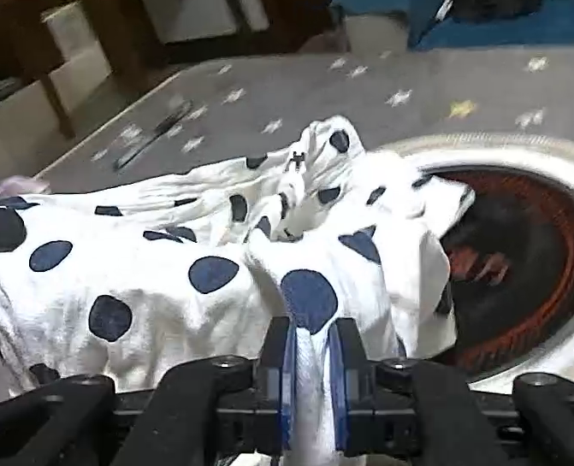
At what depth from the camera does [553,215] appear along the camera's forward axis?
413 mm

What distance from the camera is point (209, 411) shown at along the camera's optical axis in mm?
87

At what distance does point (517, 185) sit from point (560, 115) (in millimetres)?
107

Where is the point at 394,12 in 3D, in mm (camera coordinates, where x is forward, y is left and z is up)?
(1520, -270, 552)

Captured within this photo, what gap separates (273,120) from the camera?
0.684 m

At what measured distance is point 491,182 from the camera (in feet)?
1.532

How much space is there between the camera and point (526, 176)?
457mm

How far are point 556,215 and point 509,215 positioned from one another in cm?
3.4

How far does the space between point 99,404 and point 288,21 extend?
2978 mm

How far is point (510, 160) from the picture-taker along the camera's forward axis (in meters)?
0.480

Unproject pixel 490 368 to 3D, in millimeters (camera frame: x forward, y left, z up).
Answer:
(332, -110, -76)

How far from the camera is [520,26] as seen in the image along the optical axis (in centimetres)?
147.0

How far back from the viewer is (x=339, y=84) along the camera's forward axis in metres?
0.703

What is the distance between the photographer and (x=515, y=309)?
359 millimetres

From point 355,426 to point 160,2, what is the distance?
3409 millimetres

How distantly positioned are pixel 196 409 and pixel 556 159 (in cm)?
43.9

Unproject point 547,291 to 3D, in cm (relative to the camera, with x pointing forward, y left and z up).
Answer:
(36.1, -15.6, -3.7)

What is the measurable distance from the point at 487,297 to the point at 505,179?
0.410 feet
